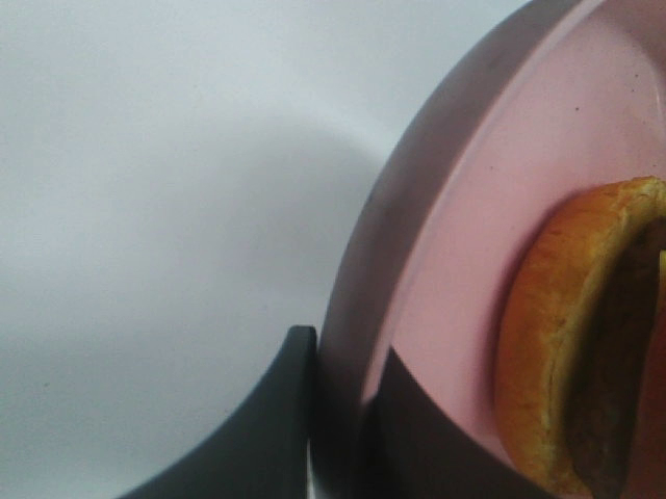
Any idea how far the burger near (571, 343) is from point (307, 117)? 193 mm.
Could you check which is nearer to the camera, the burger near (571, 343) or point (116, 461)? The burger near (571, 343).
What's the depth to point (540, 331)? 138 mm.
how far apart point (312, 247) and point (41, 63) 163 mm.
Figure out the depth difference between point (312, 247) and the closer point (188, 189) 58 mm.
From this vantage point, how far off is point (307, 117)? 287 mm.
